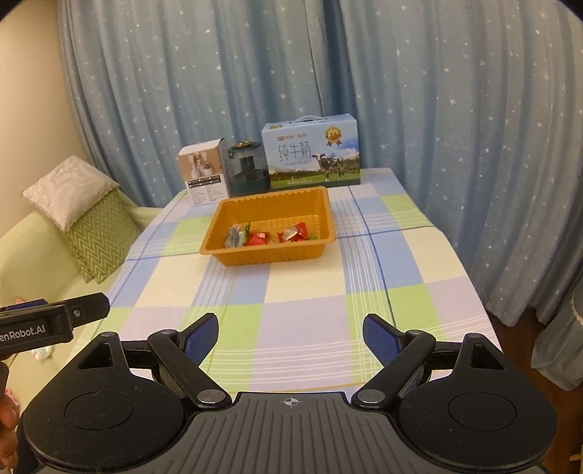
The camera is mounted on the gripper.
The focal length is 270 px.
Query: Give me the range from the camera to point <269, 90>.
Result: Maybe 945mm.
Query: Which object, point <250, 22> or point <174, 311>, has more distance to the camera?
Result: I think point <250, 22>.
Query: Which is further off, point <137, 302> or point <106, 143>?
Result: Point <106, 143> is the more distant one.
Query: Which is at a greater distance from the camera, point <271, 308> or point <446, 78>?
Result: Point <446, 78> is the farther one.
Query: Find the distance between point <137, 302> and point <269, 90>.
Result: Just about 894mm.
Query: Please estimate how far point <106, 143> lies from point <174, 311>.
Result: Roughly 1419mm in a straight line.
